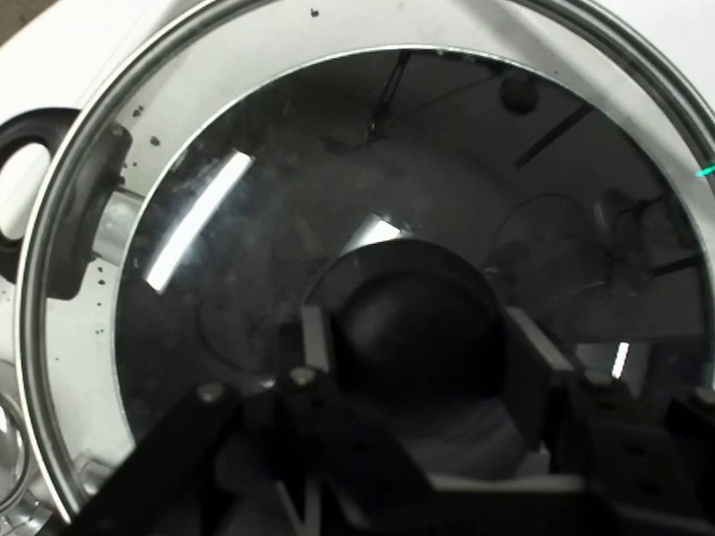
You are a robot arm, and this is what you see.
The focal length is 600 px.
**Question:** What margin of depth does the surface at column 409, row 15 have over the knob at column 416, row 310?
**Answer:** approximately 175 mm

**Question:** does the camera sit more than 50 mm from the surface at column 186, row 418
Return a boolean.
**Answer:** true

**Question:** Is it more than 100 mm from the camera to the surface at column 697, row 272? Return a boolean.
**Answer:** true

**Question:** Which is nearer in depth, the surface at column 567, row 120 or the surface at column 388, row 312?
**Answer:** the surface at column 388, row 312

**Question:** Estimate how far from the lens the surface at column 610, row 488 is.
**Answer:** approximately 92 mm

**Question:** please estimate depth for the surface at column 564, row 298
**Answer:** approximately 210 mm

